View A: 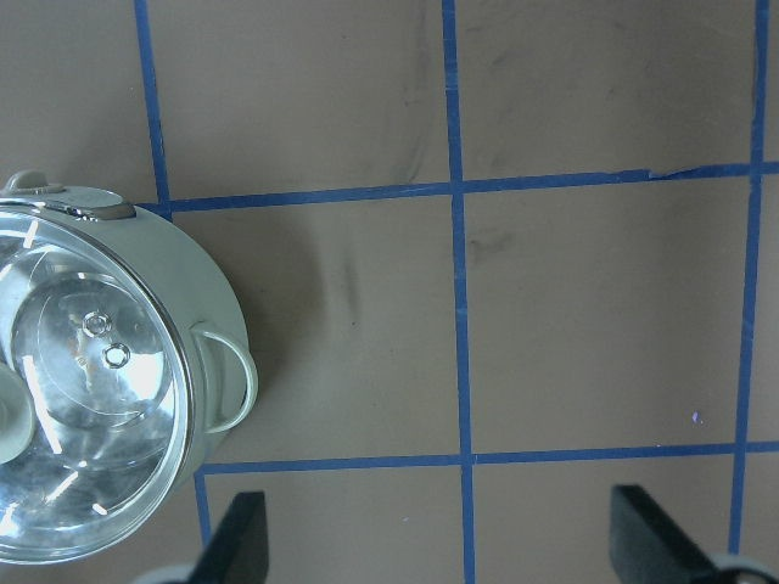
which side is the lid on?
left
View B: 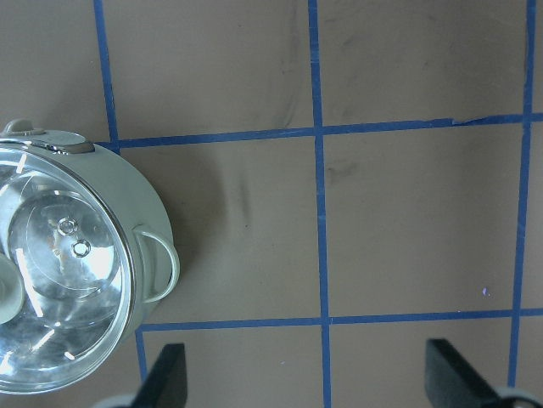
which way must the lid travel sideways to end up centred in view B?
right
